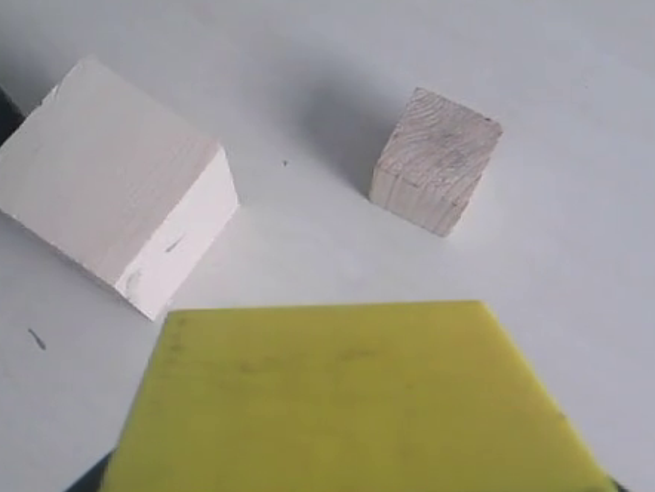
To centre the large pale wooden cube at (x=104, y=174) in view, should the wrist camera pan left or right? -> left
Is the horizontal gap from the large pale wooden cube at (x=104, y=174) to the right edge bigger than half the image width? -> yes
